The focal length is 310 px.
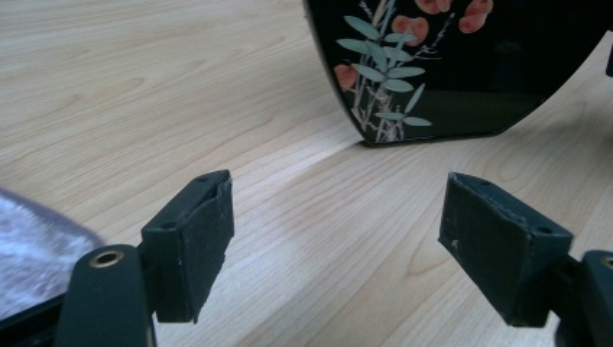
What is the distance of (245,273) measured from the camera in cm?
13.7

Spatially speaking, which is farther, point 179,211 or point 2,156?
point 2,156

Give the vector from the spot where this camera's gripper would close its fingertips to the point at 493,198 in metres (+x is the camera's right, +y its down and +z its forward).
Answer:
(0.032, -0.002, -0.045)

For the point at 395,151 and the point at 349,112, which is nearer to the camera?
the point at 349,112

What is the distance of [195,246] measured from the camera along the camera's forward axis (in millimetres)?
75

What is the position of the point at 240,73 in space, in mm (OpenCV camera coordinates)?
(-52, -80, 249)

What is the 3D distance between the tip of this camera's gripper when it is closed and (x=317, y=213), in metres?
0.051

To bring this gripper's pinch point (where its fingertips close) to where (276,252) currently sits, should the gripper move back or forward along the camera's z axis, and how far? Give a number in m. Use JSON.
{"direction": "forward", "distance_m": 0.032}

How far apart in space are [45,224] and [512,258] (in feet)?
0.520

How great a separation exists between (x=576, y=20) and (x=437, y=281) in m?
0.158

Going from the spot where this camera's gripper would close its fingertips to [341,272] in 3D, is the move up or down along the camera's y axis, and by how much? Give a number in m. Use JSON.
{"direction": "down", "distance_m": 0.037}

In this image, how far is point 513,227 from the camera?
0.198ft

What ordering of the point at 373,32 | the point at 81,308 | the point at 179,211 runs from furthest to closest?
the point at 373,32, the point at 179,211, the point at 81,308

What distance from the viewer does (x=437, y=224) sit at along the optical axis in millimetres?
164

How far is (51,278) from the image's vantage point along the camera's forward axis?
11.0 centimetres

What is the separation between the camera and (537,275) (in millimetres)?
58

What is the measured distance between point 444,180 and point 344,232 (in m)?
0.075

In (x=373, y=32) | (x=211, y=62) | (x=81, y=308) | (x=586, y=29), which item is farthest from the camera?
(x=211, y=62)

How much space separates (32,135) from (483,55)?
260mm

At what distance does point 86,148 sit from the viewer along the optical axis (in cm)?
17.8

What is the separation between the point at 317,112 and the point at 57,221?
159 millimetres

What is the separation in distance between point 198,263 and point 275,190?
0.095m

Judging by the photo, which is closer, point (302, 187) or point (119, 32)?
point (302, 187)

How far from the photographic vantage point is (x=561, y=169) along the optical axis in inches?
8.01

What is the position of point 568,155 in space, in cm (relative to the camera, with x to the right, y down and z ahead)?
(18.1, -1.3, 21.5)

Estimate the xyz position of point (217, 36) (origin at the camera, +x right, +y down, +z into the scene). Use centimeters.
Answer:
(-8.2, -12.6, 28.7)

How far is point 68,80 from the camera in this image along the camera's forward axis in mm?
221
